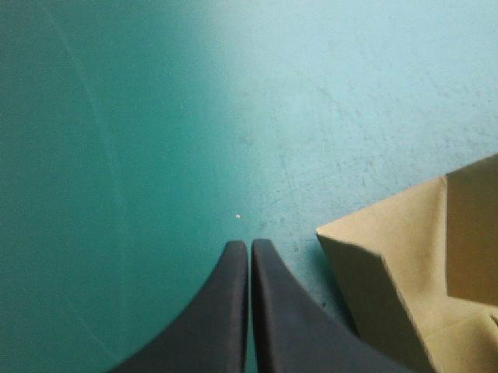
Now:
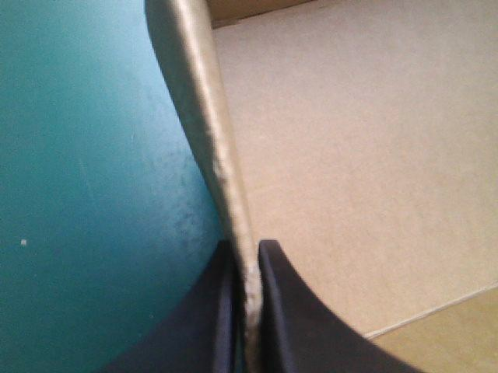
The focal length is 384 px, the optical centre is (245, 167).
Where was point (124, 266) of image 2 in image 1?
[315, 246]
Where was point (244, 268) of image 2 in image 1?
moved
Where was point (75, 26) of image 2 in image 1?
[281, 55]
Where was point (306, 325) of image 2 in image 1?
on the gripper
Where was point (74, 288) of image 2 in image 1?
hidden
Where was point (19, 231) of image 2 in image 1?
[235, 207]
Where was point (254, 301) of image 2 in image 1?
moved
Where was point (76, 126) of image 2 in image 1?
[279, 131]
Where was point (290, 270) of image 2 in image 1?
on the gripper
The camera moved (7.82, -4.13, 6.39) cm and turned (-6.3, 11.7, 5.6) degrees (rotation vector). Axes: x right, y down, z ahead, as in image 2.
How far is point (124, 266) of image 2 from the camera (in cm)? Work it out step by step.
Match in image 1: (315, 246)
Lens distortion: small
Corrected for the turn = (315, 246) rotated by (6.3, -11.7, -5.6) degrees = (240, 199)
Shift in x = 240 − 124 = 116 px
Pixels from centre = 240 − 245 = -5 px
Depth = (focal length × move right − pixels from centre × move ahead) ÷ shift = (384 × 7.82 − (-5) × 6.39) ÷ 116 = (3002.88 − (-31.95)) ÷ 116 = 3034.83 ÷ 116 = 26.2 cm
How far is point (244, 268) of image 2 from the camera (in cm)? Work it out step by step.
Match in image 1: it moved, so can't triangulate
Depth ≈ 9.7 cm
